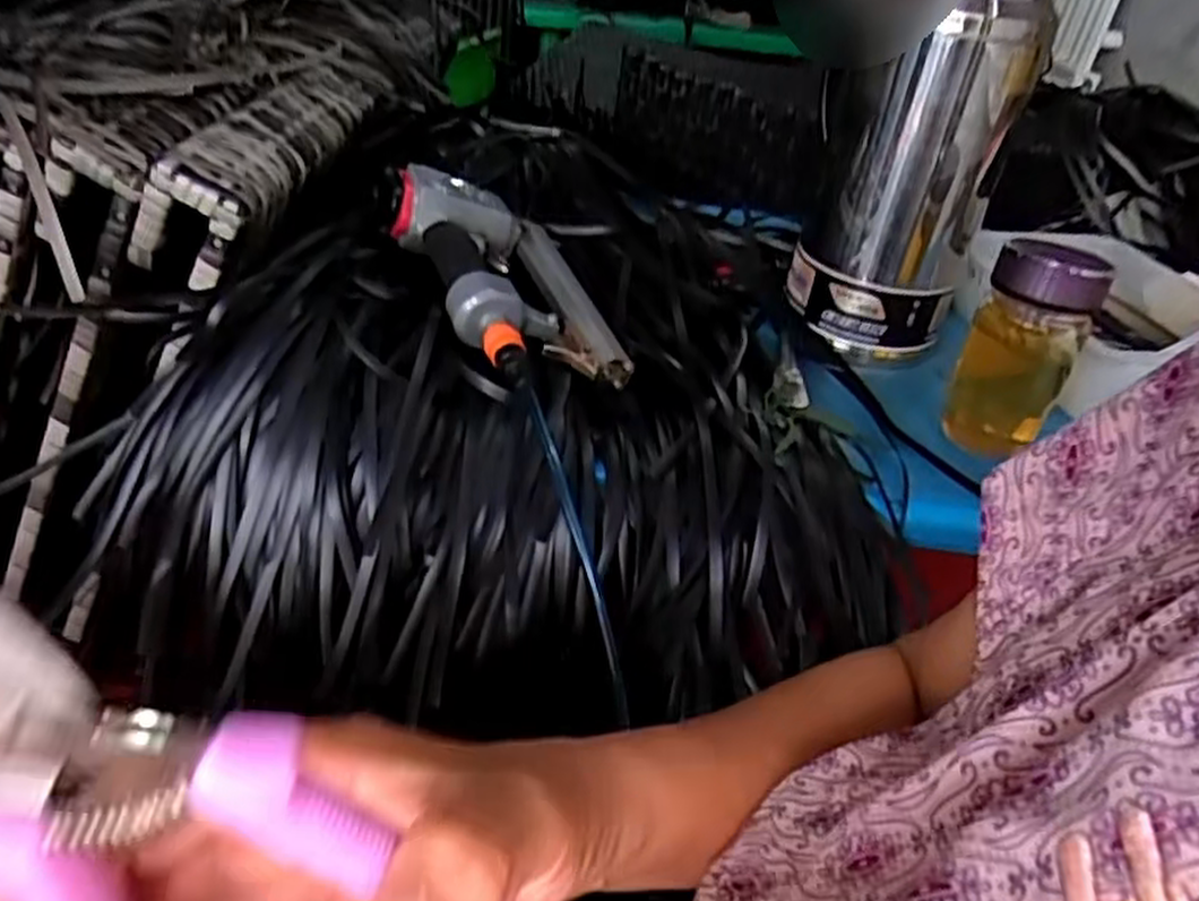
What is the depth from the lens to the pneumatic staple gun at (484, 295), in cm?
70.9
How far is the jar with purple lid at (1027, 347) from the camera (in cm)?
67.7
